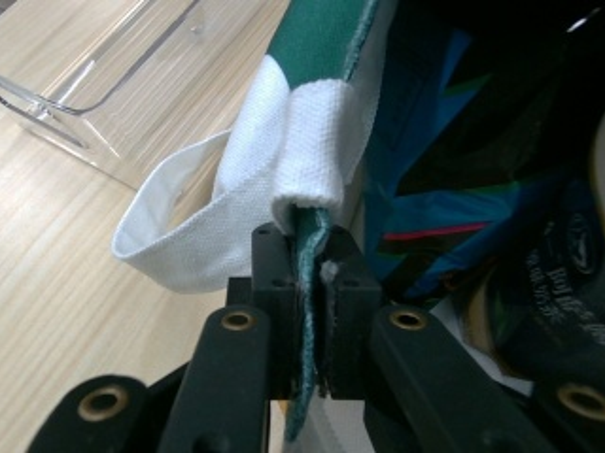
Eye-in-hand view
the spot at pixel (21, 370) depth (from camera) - 19 cm
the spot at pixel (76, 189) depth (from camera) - 24 cm
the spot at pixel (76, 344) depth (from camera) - 19 cm
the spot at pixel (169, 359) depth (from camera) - 18 cm
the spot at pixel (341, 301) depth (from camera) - 8 cm
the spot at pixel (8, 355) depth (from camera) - 19 cm
